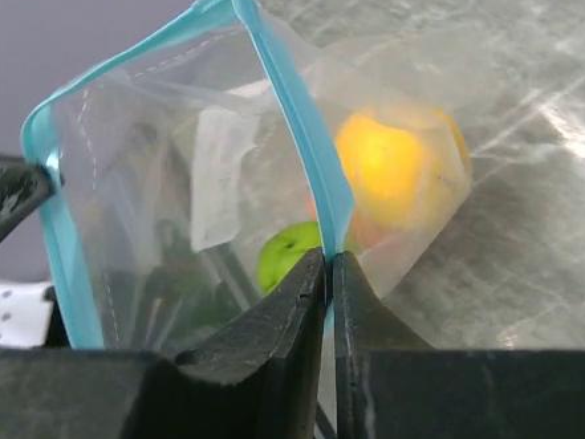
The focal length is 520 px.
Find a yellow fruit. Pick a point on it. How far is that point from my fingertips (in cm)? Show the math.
Where the fingertips would meet: at (328, 262), depth: about 14.9 cm
Yellow fruit: at (406, 179), depth: about 28.8 cm
Ahead = object depth - fingertip depth = 28.8 - 14.9 = 13.9 cm
Right of the fingertips: about 3.8 cm
Down from the fingertips: about -2.8 cm
Straight-line distance = sqrt(ahead^2 + right^2 + down^2) = sqrt(13.9^2 + 3.8^2 + (-2.8)^2) = 14.7 cm
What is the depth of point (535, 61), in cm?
37.6
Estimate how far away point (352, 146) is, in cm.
29.2
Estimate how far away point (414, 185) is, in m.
0.29
